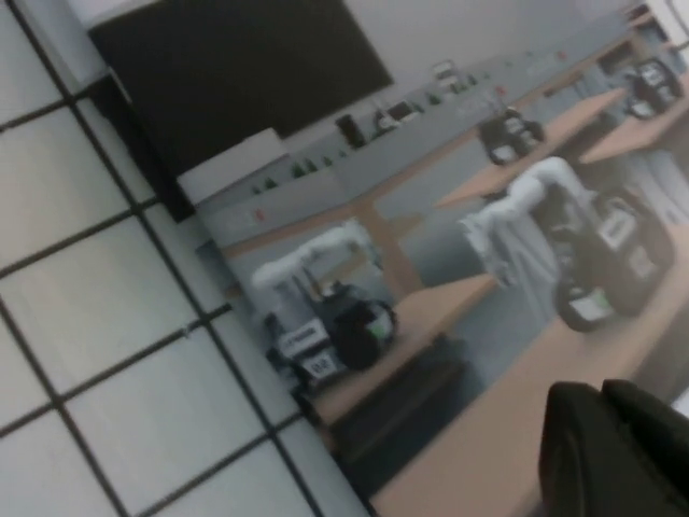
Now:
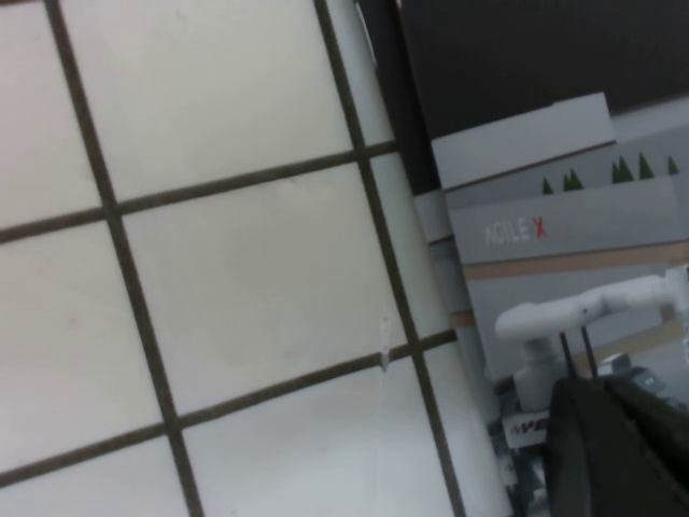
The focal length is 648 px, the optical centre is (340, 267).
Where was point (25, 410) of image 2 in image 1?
out of view
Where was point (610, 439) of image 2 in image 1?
on the gripper
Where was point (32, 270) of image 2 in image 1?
out of view
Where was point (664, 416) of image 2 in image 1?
on the gripper
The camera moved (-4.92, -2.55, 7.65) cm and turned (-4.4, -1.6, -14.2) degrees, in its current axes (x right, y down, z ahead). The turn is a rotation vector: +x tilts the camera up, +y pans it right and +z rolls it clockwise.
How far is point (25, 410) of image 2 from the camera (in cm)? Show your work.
Same point in image 1: out of view, so can't triangulate
Estimated depth ≈ 14.6 cm
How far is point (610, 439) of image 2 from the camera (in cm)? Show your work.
Same point in image 1: it moves with the camera, so can't triangulate
Estimated depth ≈ 8.9 cm
